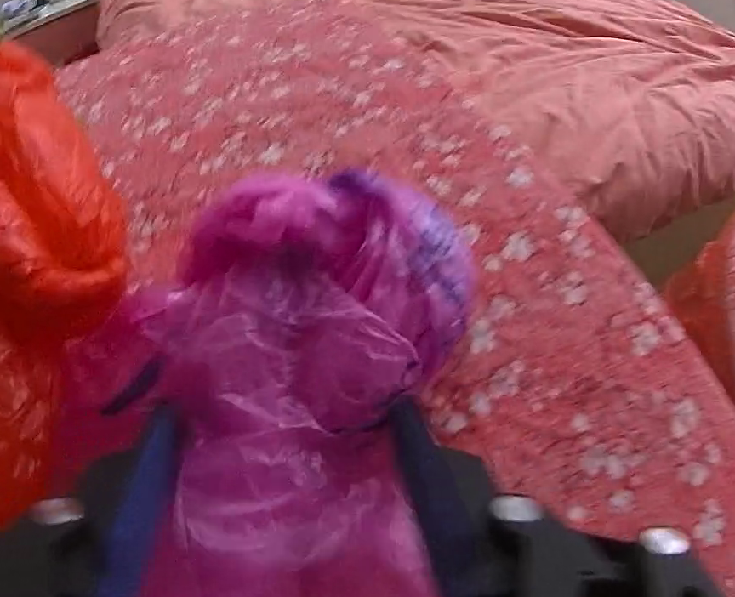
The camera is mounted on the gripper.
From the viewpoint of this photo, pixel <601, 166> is 587 millimeters away.
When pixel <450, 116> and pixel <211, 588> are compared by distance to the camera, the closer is pixel <211, 588>.
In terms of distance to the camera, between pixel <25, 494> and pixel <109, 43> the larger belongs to pixel <109, 43>.
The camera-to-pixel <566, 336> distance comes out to 155 millimeters.
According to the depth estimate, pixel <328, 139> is 228 millimeters from the camera.
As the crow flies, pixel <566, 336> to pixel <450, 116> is 127 millimeters.
